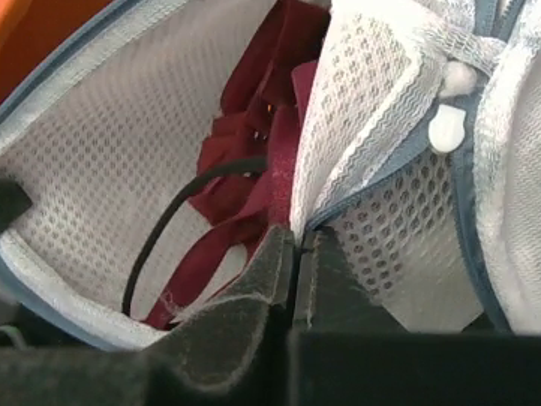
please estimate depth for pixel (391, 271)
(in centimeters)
16.3 cm.
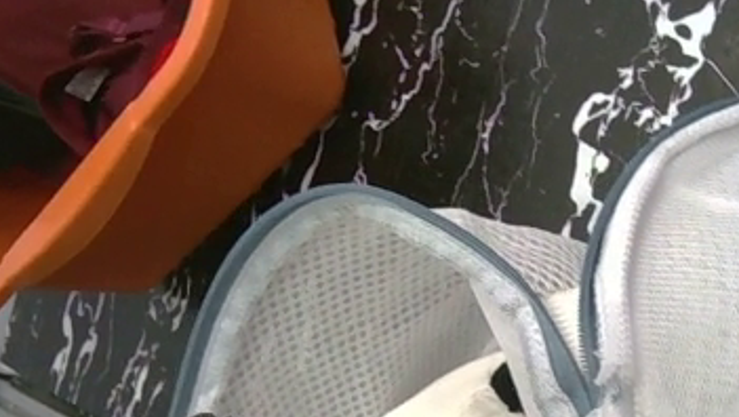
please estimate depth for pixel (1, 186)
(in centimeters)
61.5 cm.
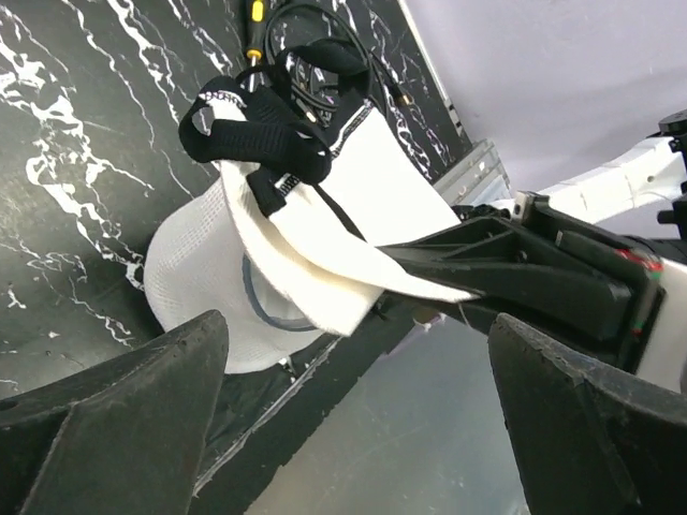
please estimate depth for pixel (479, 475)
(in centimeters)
65.4 cm.
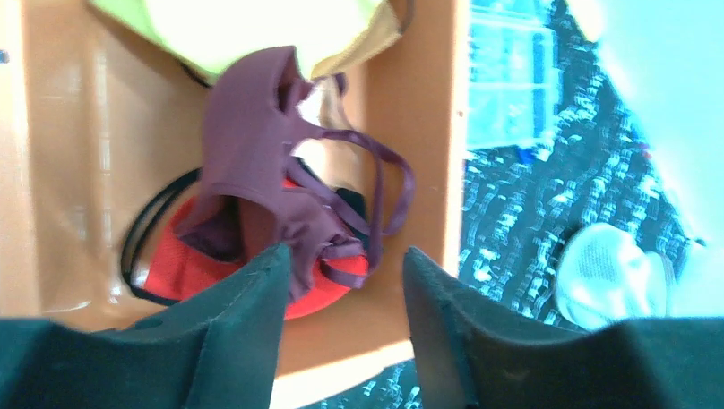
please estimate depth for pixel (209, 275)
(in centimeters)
25.6 cm.
